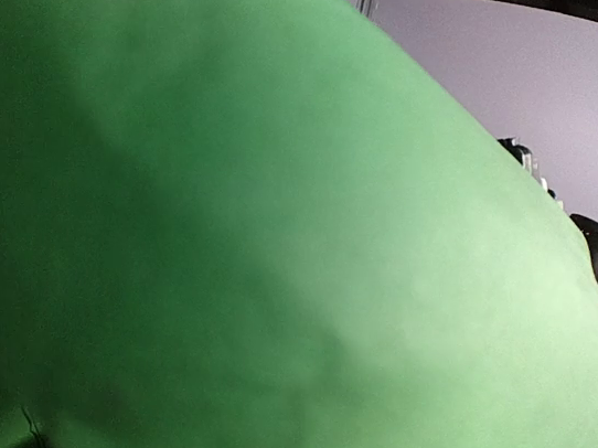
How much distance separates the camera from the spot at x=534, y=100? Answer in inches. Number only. 25.4
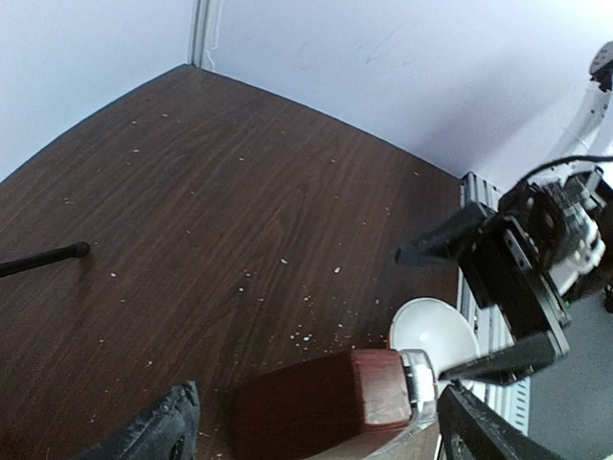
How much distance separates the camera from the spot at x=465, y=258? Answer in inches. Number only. 9.9
